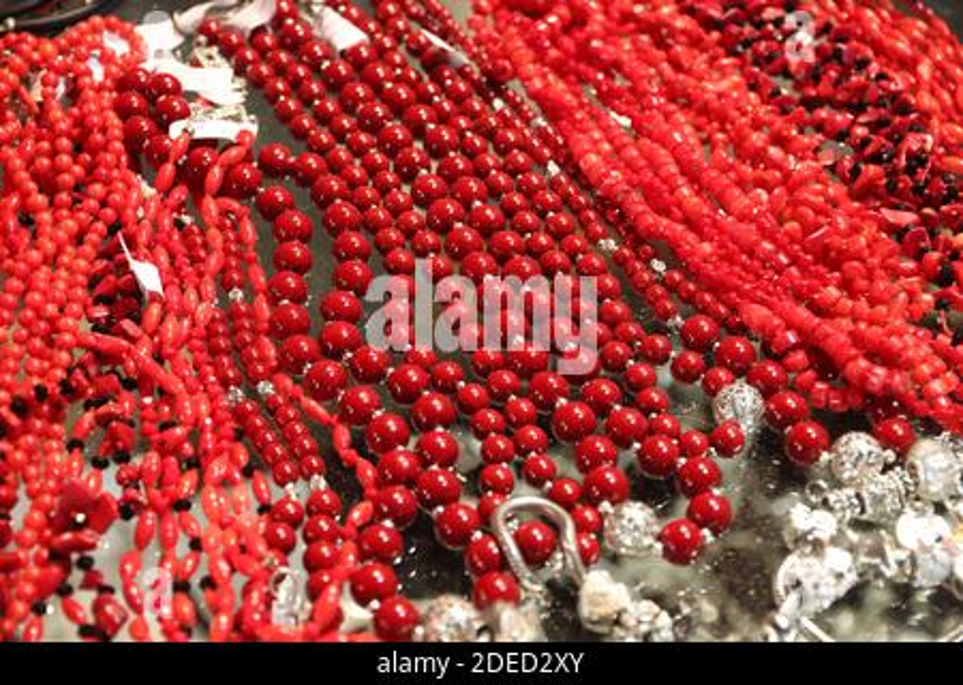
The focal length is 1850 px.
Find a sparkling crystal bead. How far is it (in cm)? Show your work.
Position in the image: (816, 579)
Endpoints: (777, 591), (854, 566)
Size in pixels = √((854 − 777)² + (591 − 566)²) = 81 px
Actual size ≈ 1.9 cm
Depth = focal length × actual size / size in pixels = 1850 × 1.9 / 81 = 43.4 cm
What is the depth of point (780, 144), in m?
0.516
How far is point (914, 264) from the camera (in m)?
0.490
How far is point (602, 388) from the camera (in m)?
0.465
